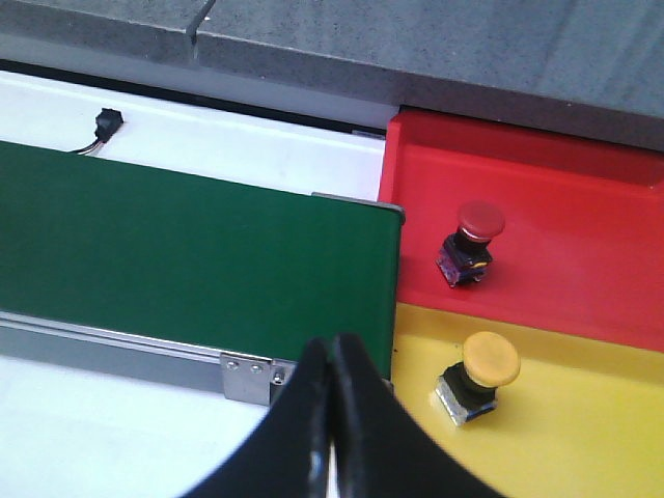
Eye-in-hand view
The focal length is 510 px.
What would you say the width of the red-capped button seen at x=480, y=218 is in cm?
3.6 centimetres
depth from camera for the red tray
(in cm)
48.9 centimetres
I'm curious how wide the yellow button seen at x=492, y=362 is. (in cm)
3.7 centimetres
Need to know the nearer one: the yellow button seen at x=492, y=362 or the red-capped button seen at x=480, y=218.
the yellow button
